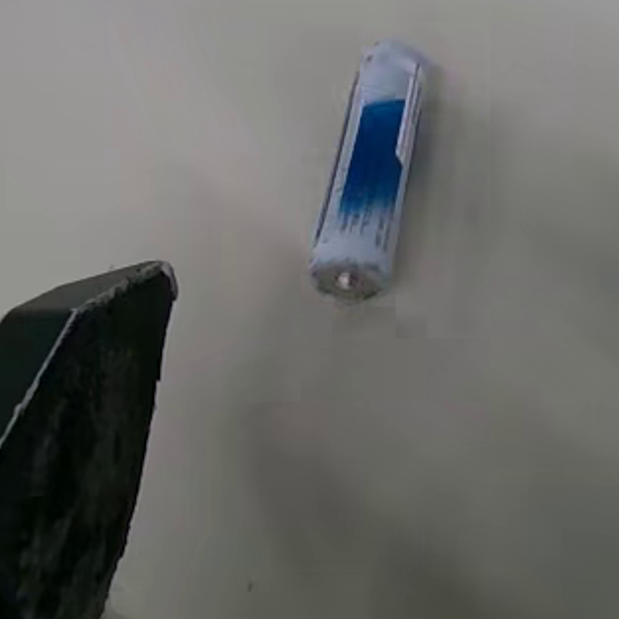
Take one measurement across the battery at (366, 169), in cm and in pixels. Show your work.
True size ≈ 1.2 cm
Edges: (334, 163), (406, 177)
Apparent size = √((406 - 334)² + (177 - 163)²) = 73 px
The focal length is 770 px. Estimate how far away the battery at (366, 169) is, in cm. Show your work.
Distance = focal length × true size / apparent size = 770 × 1.2 / 73 = 12.7 cm
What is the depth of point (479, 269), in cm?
12.9
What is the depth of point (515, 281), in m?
0.128
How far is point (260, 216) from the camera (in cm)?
13.4
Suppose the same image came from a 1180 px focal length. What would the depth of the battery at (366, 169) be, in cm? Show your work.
Distance = focal length × true size / apparent size = 1180 × 1.2 / 73 = 19.4 cm
